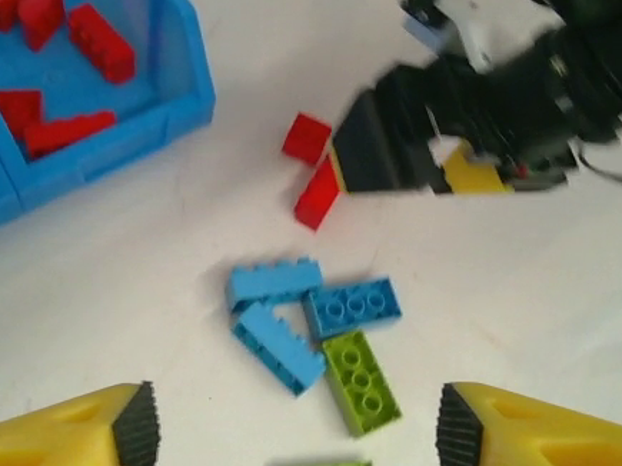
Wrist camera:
how far apart the green brick @ (359, 380) and point (266, 370)
[m]
0.063 m
Order point (20, 379) and point (107, 239) by distance to the camera: which is closest?
point (20, 379)
Distance of the green brick @ (359, 380) from the lens, in m?
0.386 m
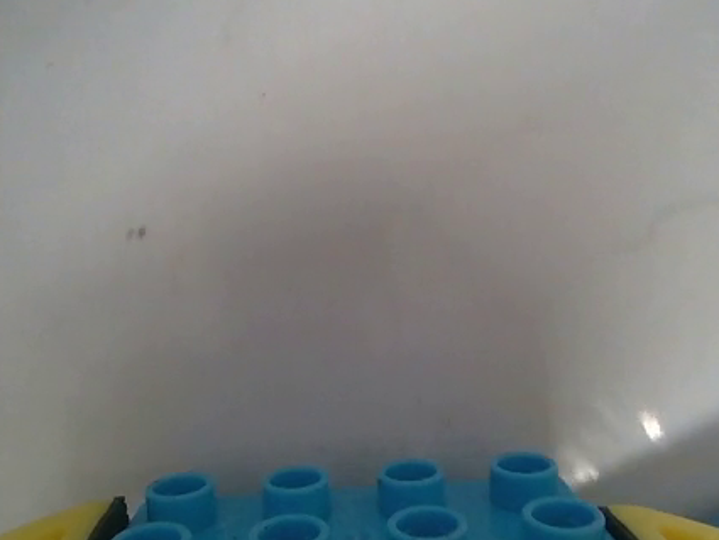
how far apart point (268, 276) and point (200, 110)
[m]
0.027 m
Distance of point (268, 276) from the lens, in m?
0.104 m
